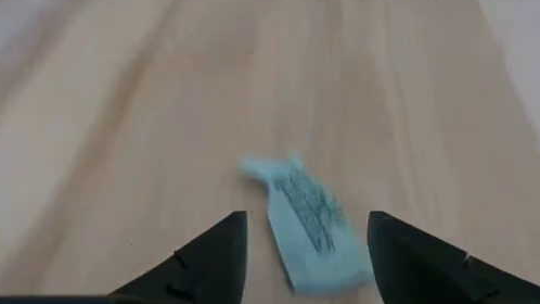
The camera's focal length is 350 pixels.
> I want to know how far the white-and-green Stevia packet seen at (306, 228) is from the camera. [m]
Roughly 0.120 meters from the viewpoint.
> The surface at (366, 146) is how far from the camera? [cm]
The surface at (366, 146) sits about 14.8 centimeters away.
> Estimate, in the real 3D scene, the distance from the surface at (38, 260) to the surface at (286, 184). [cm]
Around 8.5 centimeters, point to point.
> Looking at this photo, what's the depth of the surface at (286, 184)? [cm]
13.1 centimeters, roughly.
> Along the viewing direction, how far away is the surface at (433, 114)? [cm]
About 16.3 centimeters.
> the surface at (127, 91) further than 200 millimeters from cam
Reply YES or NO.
NO
